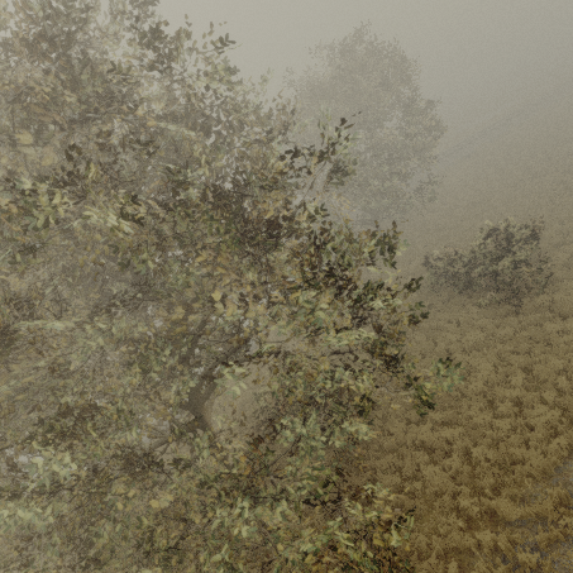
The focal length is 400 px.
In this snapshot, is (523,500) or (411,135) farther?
(411,135)

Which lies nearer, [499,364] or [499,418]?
[499,418]

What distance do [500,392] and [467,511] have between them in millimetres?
4338

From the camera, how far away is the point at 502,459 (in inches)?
495

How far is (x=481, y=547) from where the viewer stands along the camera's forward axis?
428 inches

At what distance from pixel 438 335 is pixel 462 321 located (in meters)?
1.47

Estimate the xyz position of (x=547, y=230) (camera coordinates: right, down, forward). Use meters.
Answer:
(14.28, -3.19, 22.92)

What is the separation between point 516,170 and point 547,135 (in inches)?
373

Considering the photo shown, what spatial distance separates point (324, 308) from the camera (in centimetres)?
738

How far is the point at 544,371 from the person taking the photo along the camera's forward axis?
14.4 metres

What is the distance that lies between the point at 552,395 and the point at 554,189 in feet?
59.9

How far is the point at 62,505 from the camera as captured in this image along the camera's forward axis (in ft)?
25.3

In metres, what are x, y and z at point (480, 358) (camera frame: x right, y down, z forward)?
(7.31, 2.65, 16.11)

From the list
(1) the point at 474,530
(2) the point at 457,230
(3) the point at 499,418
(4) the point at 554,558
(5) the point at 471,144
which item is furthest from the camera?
(5) the point at 471,144

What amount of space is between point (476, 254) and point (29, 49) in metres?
17.6

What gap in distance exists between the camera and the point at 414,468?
43.3 ft

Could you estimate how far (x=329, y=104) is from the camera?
22650 millimetres

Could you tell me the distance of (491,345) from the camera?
55.9ft

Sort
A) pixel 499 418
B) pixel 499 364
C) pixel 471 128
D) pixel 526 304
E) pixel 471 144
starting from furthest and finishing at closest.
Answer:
pixel 471 128
pixel 471 144
pixel 526 304
pixel 499 364
pixel 499 418

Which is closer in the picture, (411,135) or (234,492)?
(234,492)
